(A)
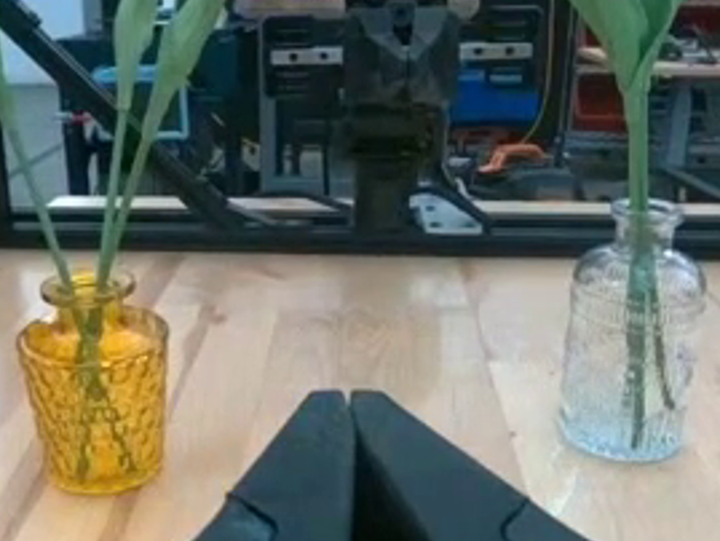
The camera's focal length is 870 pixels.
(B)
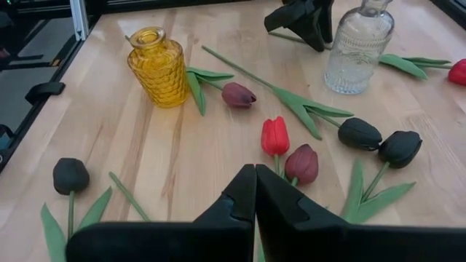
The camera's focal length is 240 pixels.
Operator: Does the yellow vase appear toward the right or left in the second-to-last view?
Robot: left
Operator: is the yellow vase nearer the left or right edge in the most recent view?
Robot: left
